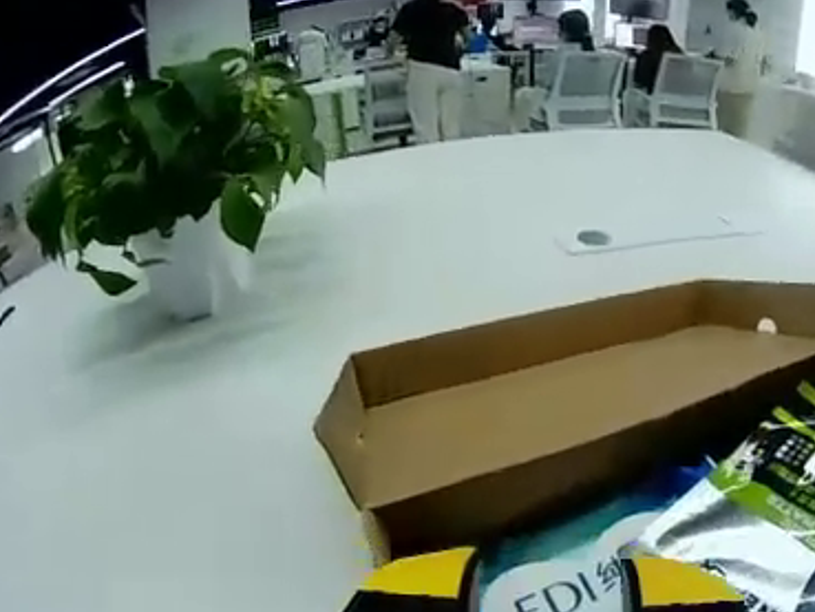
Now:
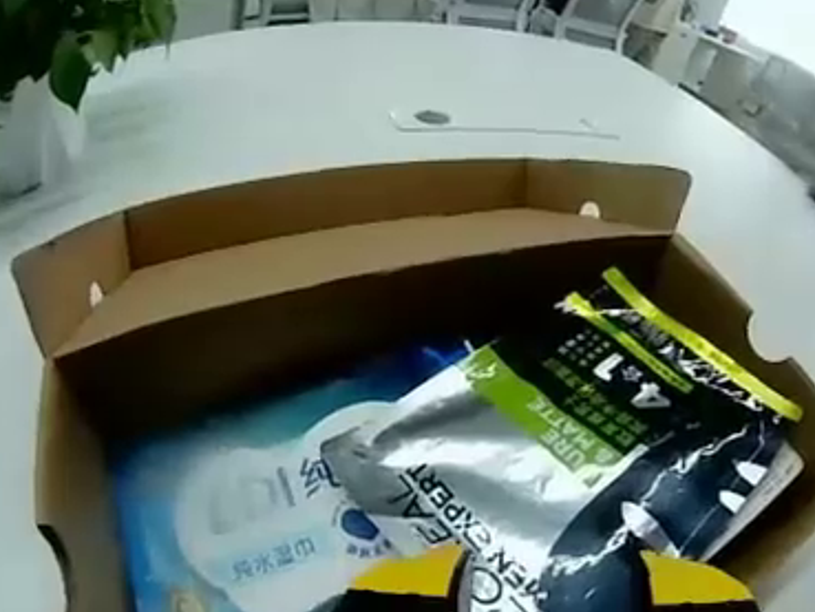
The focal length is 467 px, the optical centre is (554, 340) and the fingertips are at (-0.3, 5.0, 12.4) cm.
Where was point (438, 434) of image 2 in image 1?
[702, 531]
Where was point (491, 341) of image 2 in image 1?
[727, 456]
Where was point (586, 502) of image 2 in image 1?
out of view
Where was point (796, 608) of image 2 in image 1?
out of view
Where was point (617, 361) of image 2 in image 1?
out of view
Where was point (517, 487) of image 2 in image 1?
[768, 561]
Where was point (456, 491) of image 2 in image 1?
[726, 570]
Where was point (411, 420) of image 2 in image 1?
[681, 524]
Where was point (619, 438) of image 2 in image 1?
out of view
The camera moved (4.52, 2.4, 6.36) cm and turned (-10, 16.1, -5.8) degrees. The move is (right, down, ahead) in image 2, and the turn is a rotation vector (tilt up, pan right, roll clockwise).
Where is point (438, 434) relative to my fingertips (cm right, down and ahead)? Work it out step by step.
Match in image 1: (702, 531)
Lens distortion: too large to triangulate
Depth ≈ 16.1 cm
Right of the camera ≈ -4.2 cm
Down from the camera ≈ 3.3 cm
Offset = (right, down, depth) - fingertips = (-4.2, 3.3, 16.1) - (-0.3, 5.0, 12.4) = (-3.9, -1.7, 3.7) cm
If I closed now, would that point be between the fingertips? no
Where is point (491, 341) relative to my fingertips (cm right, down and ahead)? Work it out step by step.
Match in image 1: (727, 456)
Lens distortion: too large to triangulate
Depth ≈ 19.8 cm
Right of the camera = (x - centre x) · depth / focal length = (491 - 554) · 19.8 / 467 = -2.7 cm
Down from the camera = (y - centre y) · depth / focal length = (341 - 340) · 19.8 / 467 = 0.0 cm
Offset = (right, down, depth) - fingertips = (-2.7, 0.0, 19.8) - (-0.3, 5.0, 12.4) = (-2.4, -5.0, 7.4) cm
If I closed now, would that point be between the fingertips? no
